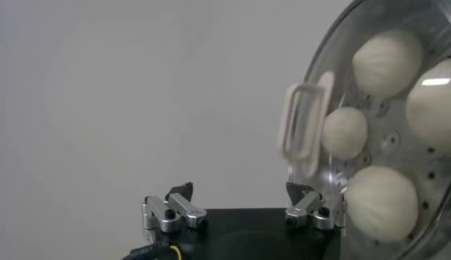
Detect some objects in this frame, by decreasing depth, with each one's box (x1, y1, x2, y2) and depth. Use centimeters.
white steamed bun: [322, 107, 367, 160], 33.5 cm
white steamed bun: [352, 30, 422, 98], 26.6 cm
white steamed bun: [345, 166, 418, 242], 23.5 cm
white steamed bun: [406, 59, 451, 151], 19.0 cm

